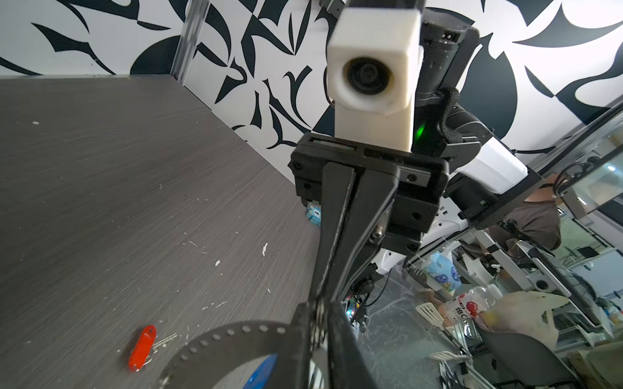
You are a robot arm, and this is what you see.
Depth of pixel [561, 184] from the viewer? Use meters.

0.466

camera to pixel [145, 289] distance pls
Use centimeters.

35.1

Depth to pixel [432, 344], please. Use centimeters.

65.8

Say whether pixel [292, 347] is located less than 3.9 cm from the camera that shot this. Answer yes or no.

no

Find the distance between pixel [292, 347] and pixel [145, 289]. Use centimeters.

38.4

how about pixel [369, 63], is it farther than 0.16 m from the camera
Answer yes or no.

no

